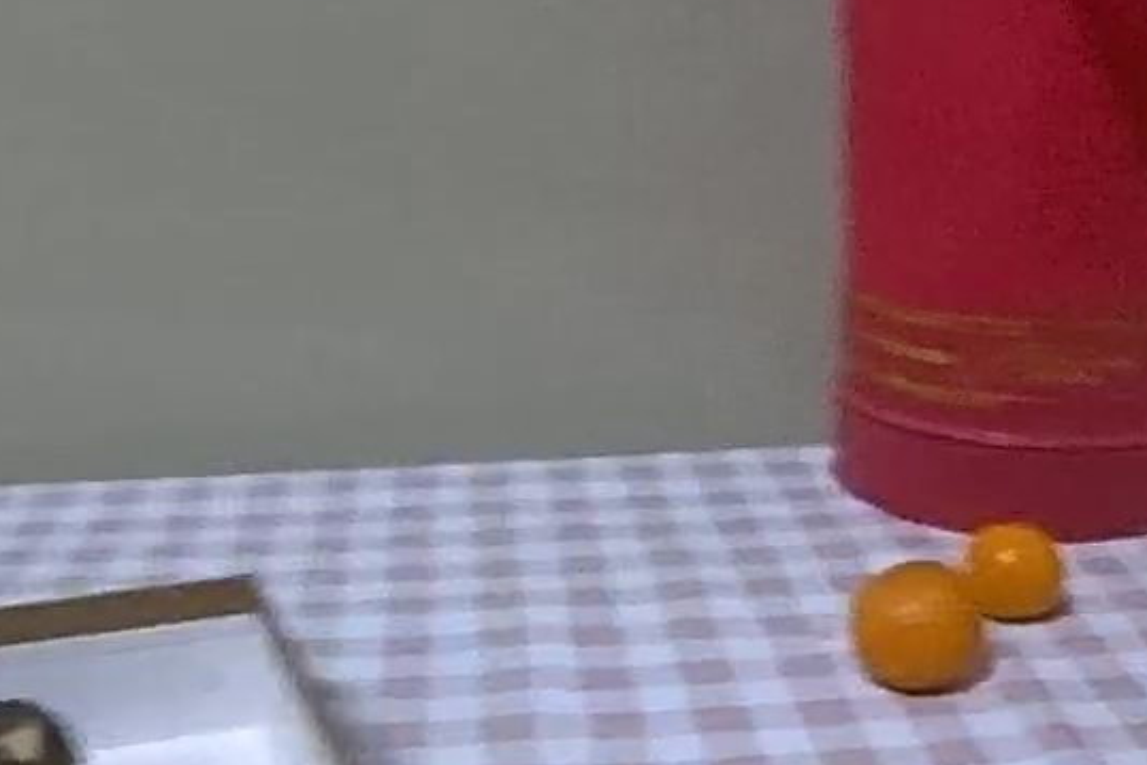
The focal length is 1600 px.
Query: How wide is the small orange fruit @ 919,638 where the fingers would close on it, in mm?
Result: around 36 mm
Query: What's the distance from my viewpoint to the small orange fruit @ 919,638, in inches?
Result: around 16.8 in
